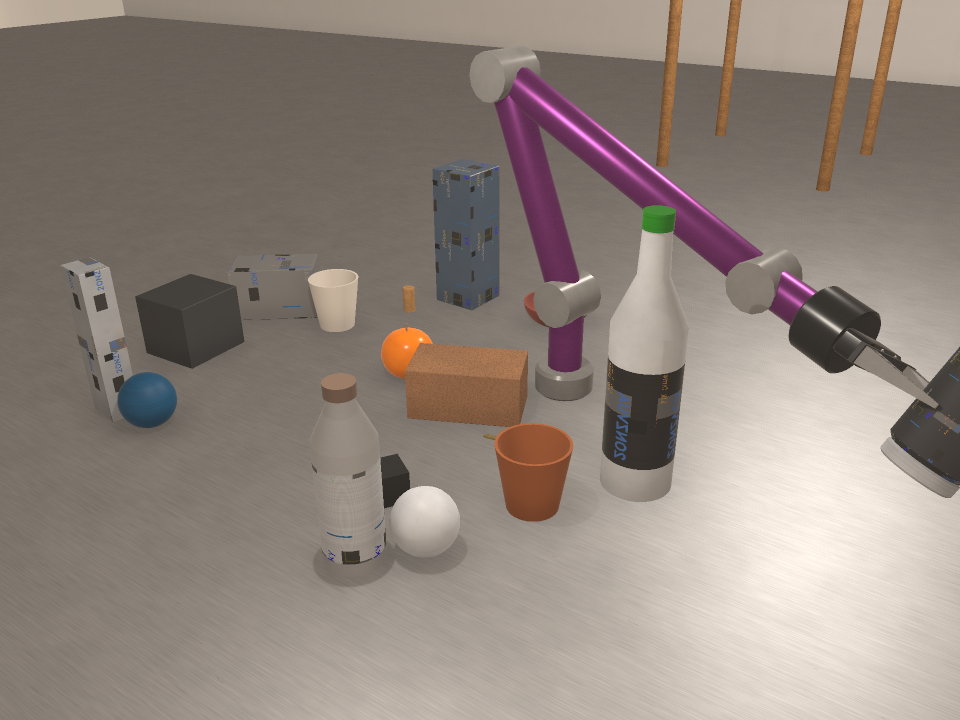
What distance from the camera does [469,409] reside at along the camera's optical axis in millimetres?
1031

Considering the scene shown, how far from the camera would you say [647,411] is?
2.787ft

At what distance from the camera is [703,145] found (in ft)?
7.45

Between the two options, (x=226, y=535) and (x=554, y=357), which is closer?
(x=226, y=535)

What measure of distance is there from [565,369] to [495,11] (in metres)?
3.25

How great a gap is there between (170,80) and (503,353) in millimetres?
2695

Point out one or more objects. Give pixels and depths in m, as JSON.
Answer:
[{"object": "ball", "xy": [147, 400], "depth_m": 1.000}, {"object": "cup", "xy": [336, 299], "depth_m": 1.241}]

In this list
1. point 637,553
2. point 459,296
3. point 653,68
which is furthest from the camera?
point 653,68

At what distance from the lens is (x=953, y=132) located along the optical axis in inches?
93.56

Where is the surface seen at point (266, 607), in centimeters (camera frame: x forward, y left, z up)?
(76.7, 18.9, -21.9)

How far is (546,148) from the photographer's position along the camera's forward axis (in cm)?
225.5

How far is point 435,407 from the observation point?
1038 millimetres

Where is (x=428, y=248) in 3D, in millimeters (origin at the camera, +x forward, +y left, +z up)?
(1588, 94, 204)

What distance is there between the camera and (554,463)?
83.1cm

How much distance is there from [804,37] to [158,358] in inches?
112.69

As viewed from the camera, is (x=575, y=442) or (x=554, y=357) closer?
(x=575, y=442)

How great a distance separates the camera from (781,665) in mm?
703

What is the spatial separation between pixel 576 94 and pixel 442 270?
5.883 ft
